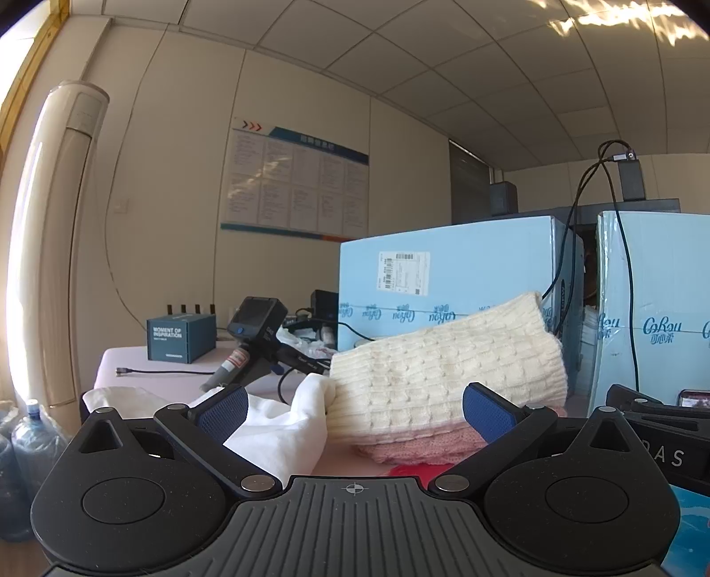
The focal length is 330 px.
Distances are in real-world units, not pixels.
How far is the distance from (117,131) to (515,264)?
210.8 cm

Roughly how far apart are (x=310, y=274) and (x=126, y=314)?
4.156ft

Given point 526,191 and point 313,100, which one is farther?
point 526,191

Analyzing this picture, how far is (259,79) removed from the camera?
1893mm

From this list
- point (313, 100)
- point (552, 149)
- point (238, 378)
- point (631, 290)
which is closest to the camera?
point (631, 290)

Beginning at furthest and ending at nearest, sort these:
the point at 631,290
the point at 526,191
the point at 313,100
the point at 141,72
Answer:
1. the point at 526,191
2. the point at 313,100
3. the point at 141,72
4. the point at 631,290

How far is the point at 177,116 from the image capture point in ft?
5.198

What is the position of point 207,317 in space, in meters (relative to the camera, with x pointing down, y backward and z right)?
(0.028, -0.770, -0.375)

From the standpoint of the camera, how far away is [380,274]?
25.03 inches

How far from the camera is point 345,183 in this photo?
2.434 meters

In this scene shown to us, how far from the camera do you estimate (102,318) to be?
143.5 centimetres

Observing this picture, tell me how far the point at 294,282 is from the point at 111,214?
1.285 metres

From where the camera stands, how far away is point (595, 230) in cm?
38.4

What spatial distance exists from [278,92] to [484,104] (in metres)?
1.834

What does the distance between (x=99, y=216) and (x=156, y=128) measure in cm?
63.2

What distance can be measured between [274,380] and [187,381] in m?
0.169

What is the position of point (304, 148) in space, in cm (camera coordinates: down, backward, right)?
(-114.3, -218.8, -38.1)

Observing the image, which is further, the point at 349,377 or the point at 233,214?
the point at 233,214

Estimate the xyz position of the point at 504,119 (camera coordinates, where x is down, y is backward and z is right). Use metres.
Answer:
(-1.854, -2.665, 1.466)

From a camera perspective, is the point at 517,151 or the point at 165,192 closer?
the point at 165,192

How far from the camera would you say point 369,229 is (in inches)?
102.88

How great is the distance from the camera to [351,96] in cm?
240.8

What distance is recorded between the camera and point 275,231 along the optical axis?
2107mm
